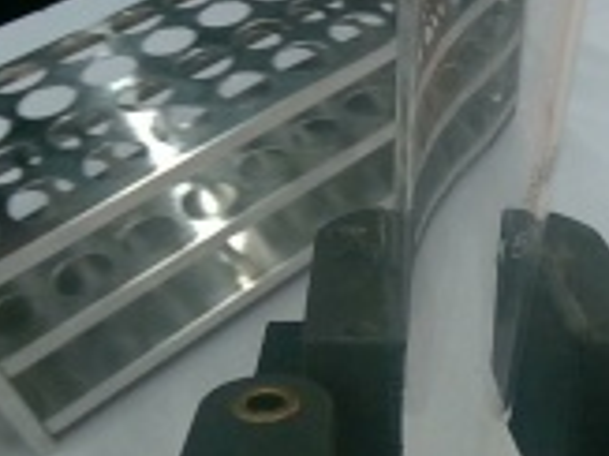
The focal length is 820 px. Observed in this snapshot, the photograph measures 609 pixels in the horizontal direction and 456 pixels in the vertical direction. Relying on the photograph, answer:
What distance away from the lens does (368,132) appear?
286 mm

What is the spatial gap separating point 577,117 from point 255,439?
0.305 metres

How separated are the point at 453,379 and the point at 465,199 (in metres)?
0.022

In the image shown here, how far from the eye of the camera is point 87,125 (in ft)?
0.868

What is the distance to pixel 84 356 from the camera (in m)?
0.261

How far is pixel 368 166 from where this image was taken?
29.9cm

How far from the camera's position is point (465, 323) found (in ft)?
0.263

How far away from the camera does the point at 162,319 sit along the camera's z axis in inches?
10.72

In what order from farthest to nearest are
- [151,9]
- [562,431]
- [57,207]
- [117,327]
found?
[151,9] > [117,327] > [57,207] > [562,431]

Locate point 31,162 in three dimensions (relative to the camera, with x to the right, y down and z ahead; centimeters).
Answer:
(-8.0, -1.9, 25.4)

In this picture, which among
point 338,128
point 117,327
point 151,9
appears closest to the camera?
point 117,327

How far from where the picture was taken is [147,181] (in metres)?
0.239

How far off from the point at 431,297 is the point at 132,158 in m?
0.181

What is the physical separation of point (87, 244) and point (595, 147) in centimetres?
20.0

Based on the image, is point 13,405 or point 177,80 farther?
point 177,80

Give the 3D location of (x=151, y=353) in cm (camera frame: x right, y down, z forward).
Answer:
(-5.0, 4.1, 27.1)

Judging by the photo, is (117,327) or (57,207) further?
(117,327)

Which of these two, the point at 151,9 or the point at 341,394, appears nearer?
the point at 341,394

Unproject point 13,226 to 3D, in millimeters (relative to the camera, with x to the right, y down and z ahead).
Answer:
(-79, 0, 233)

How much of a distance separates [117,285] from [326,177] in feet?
0.257

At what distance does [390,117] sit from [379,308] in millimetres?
216

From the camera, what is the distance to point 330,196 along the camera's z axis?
0.967 feet

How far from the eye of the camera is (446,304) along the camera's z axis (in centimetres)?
7.9
